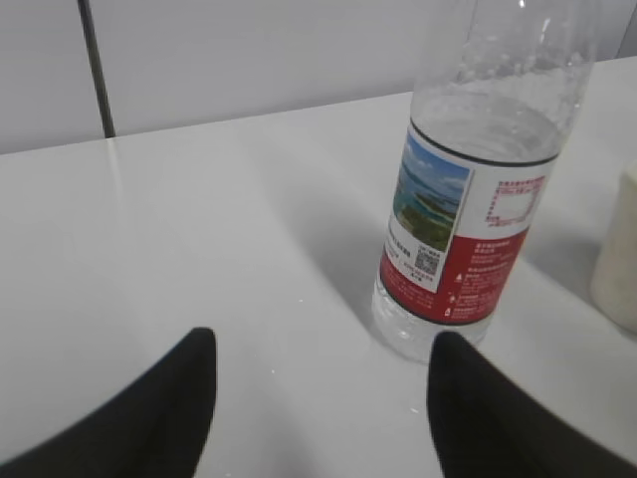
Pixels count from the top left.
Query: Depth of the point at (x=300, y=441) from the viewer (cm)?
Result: Its depth is about 21.1 cm.
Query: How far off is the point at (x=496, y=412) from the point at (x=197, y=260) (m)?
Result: Just about 0.241 m.
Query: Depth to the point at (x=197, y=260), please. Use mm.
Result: It's about 301 mm away.
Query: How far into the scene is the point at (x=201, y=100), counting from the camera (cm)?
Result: I'd estimate 45.9 cm.
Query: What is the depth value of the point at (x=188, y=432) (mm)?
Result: About 98 mm.
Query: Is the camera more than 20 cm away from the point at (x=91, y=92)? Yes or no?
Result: yes
